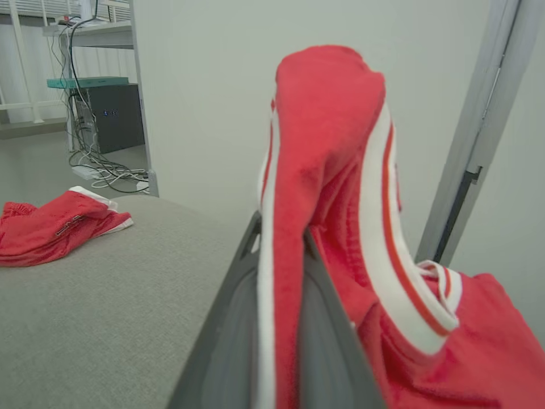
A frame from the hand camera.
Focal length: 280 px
Distance of point (x=160, y=342) from the lens, in centimetres? Just the number. Answer: 28.0
How far from point (x=160, y=342) is point (x=13, y=126), in centimetres? Just the number. Answer: 290.2
How much distance separates the camera from point (x=434, y=200), in centimetres? Just the number. Answer: 52.7
What is the distance between the camera and point (x=13, y=126), in centimetres? Just the number. Answer: 223.5
please estimate depth for point (x=208, y=155)
Use centimetres. Just the number. Answer: 87.8
